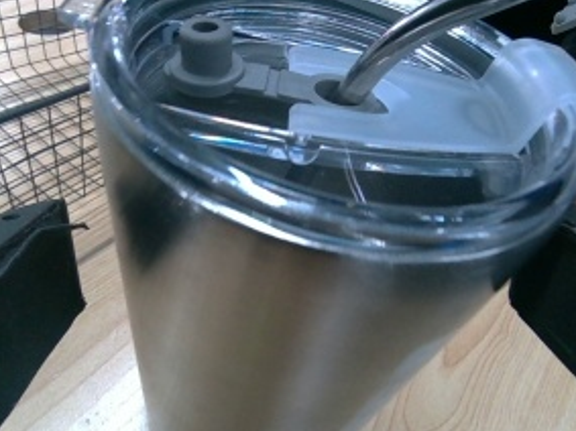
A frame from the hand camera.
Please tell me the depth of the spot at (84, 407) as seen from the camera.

Around 0.18 metres.

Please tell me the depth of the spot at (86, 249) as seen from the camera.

Around 0.23 metres.

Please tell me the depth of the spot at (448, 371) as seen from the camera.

Around 0.22 metres.

